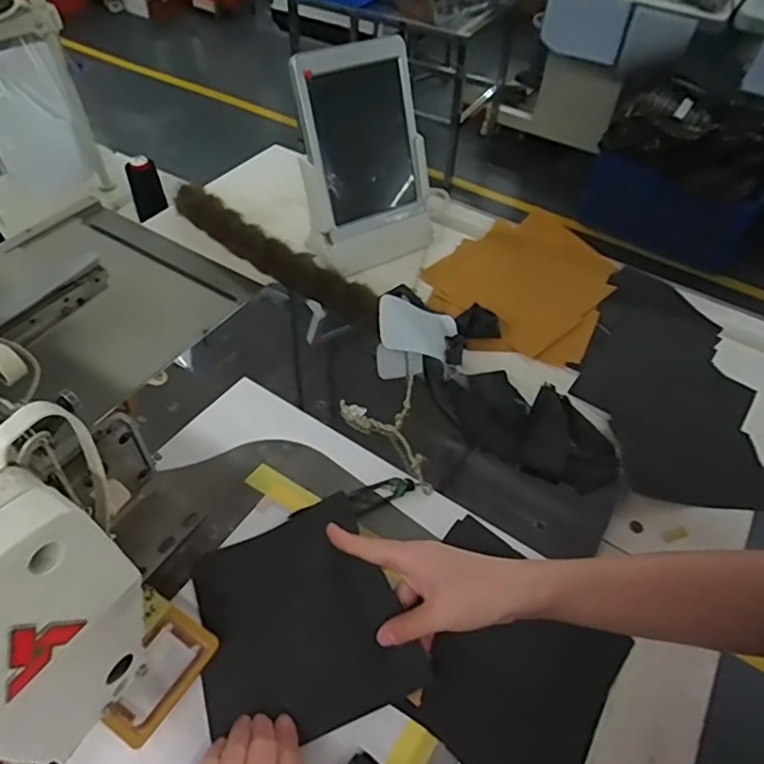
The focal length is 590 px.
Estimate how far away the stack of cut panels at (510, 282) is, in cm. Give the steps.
Edge pixels: (442, 257), (579, 364)
True size ~ 22.0 cm
Size in pixels = sqrt((579 - 442)**2 + (364 - 257)**2) = 174 px
Depth = focal length * true size / size in pixels = 590 * 22.0 / 174 = 74.6 cm
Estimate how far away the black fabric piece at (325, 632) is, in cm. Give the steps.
Edge pixels: (203, 693), (398, 601)
True size ~ 16.2 cm
Size in pixels = sqrt((398 - 203)**2 + (693 - 601)**2) = 216 px
Depth = focal length * true size / size in pixels = 590 * 16.2 / 216 = 44.2 cm
